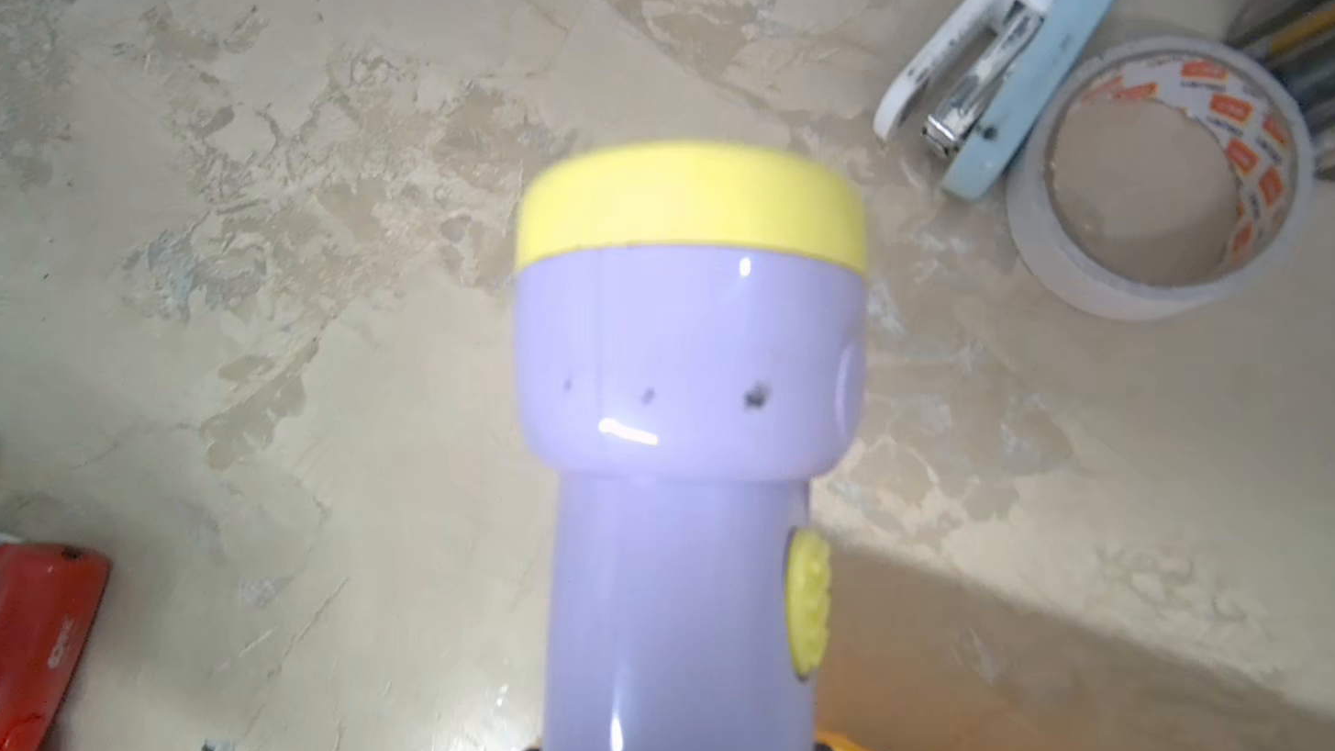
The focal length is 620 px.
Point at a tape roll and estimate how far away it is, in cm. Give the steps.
Location: (1177, 71)
Edges: (1115, 47), (1200, 305)
Size in the image = √((1200 - 1115)² + (305 - 47)²) = 272 px
Physical size ≈ 9.2 cm
Distance = focal length · physical size / size in the image = 620 · 9.2 / 272 = 21.0 cm
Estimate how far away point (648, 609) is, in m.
0.07
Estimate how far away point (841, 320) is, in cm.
7.7
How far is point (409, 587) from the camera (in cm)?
27.5
